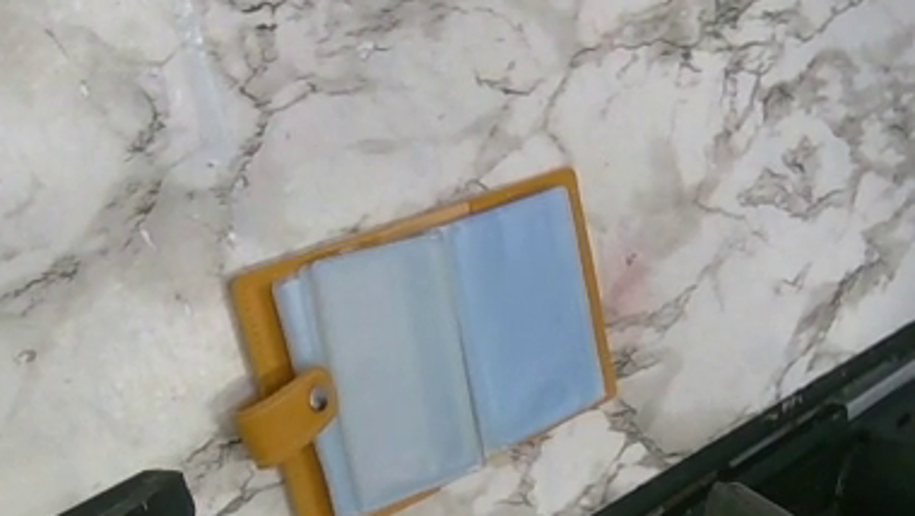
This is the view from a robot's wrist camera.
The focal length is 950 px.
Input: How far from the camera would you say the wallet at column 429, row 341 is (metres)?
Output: 0.352
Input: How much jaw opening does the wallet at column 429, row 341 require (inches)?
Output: 3.9
